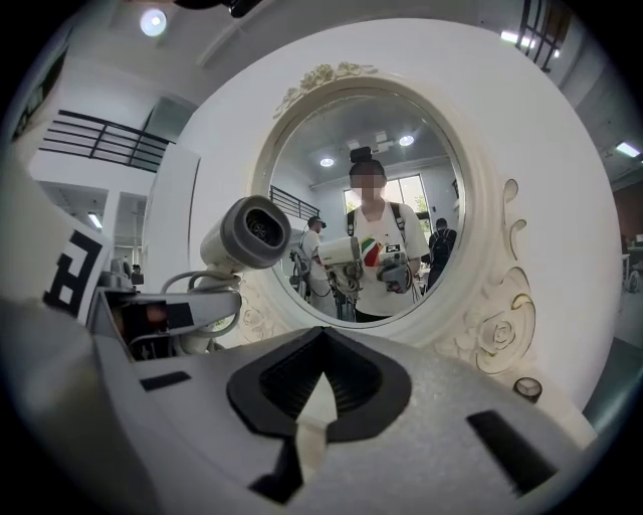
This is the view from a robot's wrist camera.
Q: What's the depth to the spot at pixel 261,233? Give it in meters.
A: About 0.137 meters.
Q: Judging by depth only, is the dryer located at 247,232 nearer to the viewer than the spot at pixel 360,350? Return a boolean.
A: False
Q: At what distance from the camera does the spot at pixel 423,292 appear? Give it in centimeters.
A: About 21.8 centimeters.
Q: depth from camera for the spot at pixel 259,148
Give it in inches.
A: About 13.9 inches.
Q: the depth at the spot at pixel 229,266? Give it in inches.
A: About 5.4 inches.
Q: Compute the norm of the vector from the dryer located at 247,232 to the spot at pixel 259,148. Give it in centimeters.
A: About 38.2 centimeters.
